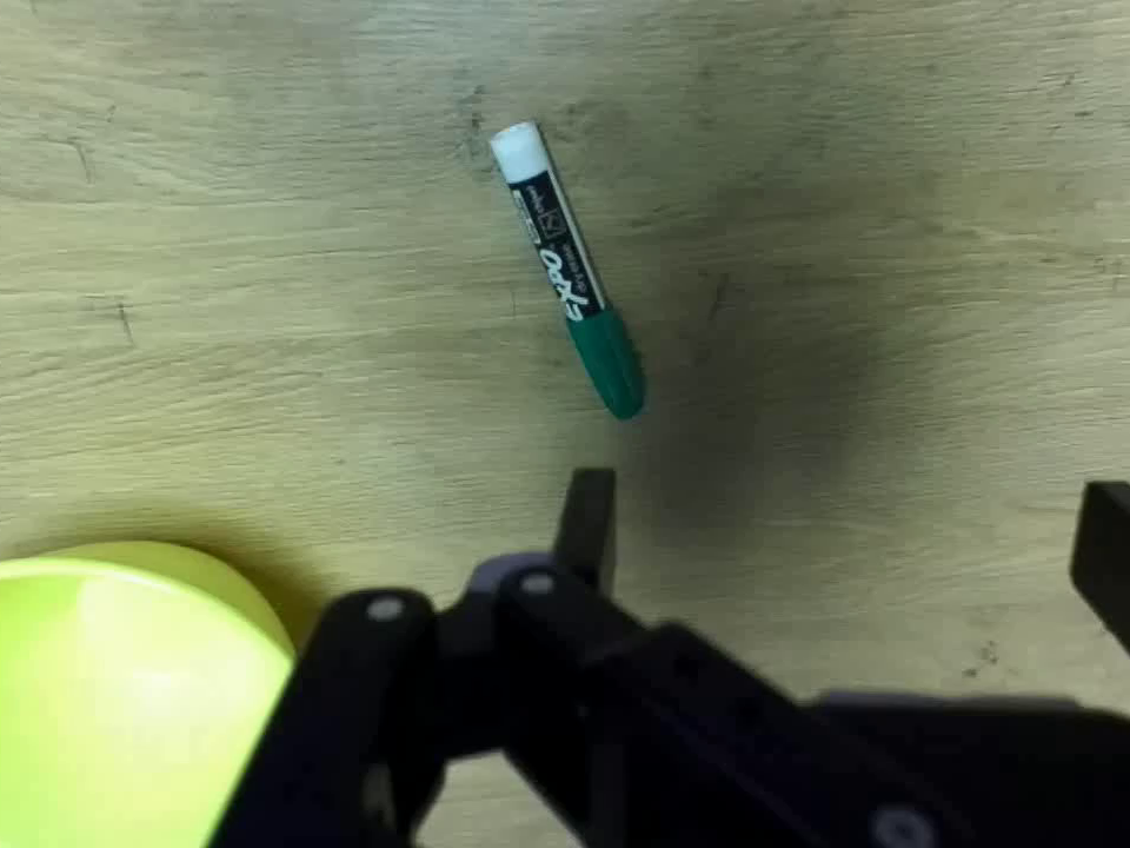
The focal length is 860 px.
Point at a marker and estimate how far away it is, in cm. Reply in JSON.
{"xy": [605, 349], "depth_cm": 36.3}
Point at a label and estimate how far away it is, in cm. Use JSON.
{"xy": [537, 198], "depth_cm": 32.7}
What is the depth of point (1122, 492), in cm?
14.7
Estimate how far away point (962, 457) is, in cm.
42.0
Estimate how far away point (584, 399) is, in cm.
38.2
